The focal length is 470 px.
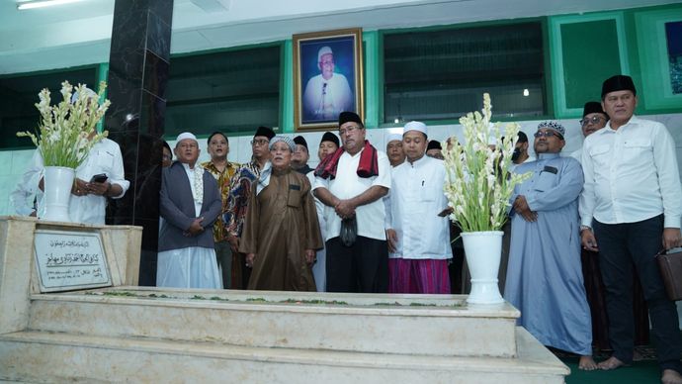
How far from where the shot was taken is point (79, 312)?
1891 mm

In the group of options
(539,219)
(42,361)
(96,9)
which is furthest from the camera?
(96,9)

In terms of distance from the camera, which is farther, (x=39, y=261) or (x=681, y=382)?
(x=681, y=382)

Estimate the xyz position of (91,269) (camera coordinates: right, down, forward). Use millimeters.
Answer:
(-1168, 363, 2221)

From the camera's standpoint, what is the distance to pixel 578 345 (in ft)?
9.50

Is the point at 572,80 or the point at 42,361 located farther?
the point at 572,80

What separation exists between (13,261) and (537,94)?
4.96 metres

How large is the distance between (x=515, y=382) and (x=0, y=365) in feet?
6.26

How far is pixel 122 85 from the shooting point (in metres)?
3.54

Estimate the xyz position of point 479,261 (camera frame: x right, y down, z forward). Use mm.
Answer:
(503, 252, 1717)

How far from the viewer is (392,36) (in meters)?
5.59

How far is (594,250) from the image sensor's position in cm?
302

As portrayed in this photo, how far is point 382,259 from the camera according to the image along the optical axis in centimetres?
319

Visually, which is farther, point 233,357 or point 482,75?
point 482,75

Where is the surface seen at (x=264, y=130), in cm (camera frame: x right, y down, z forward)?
(-75, -60, 462)

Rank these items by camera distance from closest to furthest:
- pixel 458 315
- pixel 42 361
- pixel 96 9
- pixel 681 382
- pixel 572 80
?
pixel 458 315 → pixel 42 361 → pixel 681 382 → pixel 572 80 → pixel 96 9

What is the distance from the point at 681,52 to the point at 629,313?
331 centimetres

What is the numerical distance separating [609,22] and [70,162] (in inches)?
202

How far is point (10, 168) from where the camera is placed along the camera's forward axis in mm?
6656

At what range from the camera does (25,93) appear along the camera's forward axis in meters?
7.15

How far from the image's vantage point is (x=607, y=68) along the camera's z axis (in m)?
4.88

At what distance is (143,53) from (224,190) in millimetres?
1306

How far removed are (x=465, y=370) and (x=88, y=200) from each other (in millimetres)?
2703
